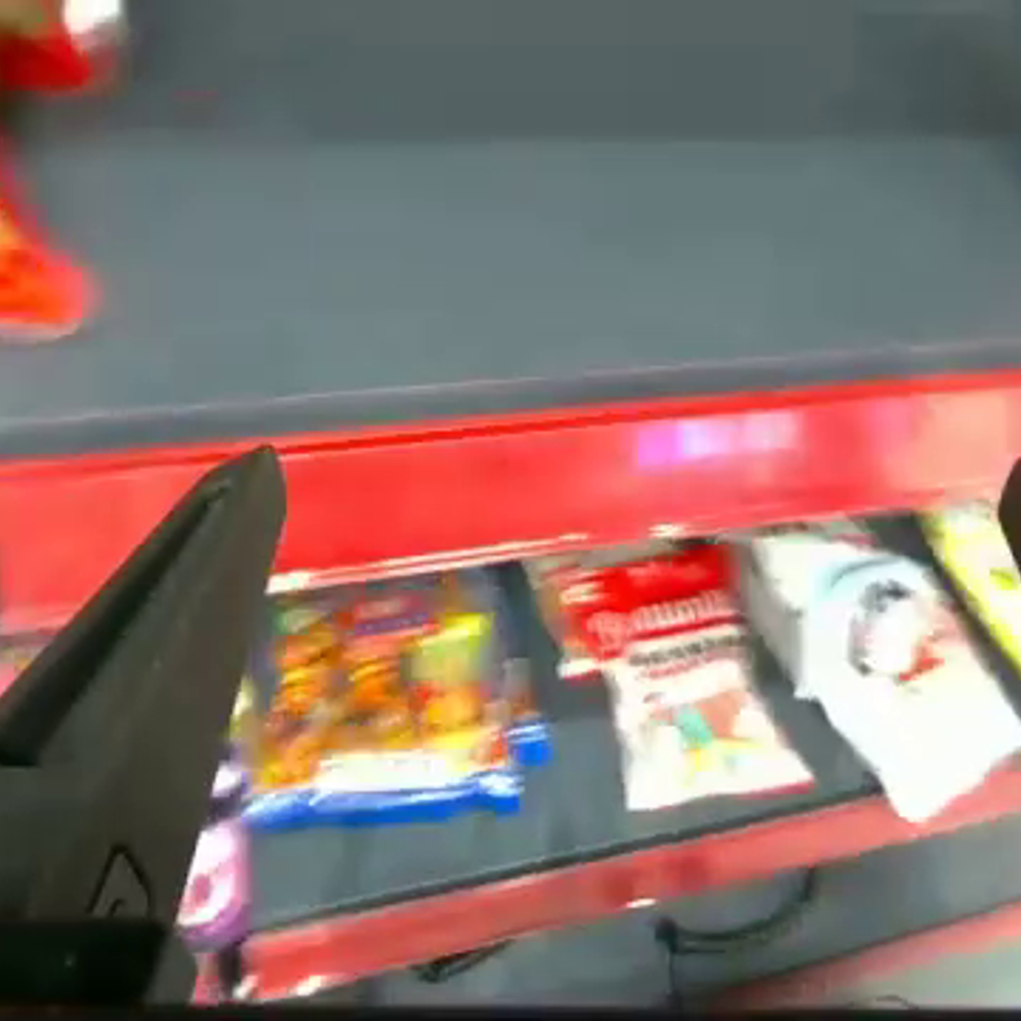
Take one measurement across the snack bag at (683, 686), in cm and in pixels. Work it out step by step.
Physical span ≈ 14.1 cm
Edge pixels: (641, 562), (720, 793)
Span in the image = √((720 − 641)² + (793 − 562)²) = 244 px
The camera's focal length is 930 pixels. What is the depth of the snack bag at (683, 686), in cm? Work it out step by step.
Depth = focal length × physical span ÷ span in the image = 930 × 14.1 ÷ 244 = 53.7 cm
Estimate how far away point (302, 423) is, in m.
0.208
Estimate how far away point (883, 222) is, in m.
0.297
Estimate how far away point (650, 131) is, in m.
0.307
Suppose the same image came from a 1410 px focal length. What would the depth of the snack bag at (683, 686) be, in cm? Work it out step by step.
Depth = focal length × physical span ÷ span in the image = 1410 × 14.1 ÷ 244 = 81.5 cm
